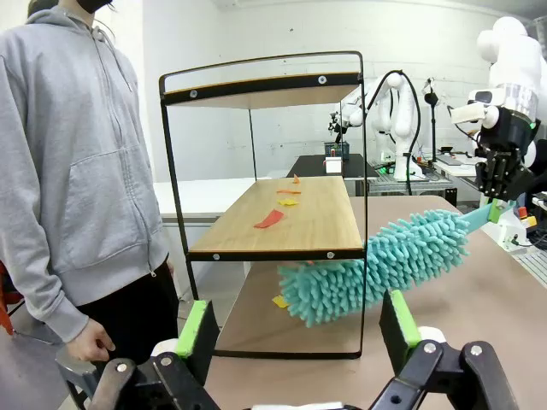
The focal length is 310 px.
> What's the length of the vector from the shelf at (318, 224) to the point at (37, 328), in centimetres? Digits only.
229.2
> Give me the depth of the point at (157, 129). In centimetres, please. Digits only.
192.1
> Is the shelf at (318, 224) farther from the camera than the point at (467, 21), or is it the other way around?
point at (467, 21)
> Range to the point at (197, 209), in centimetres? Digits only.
111.6
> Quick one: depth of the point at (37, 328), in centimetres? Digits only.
162.6
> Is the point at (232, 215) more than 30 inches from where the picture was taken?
No
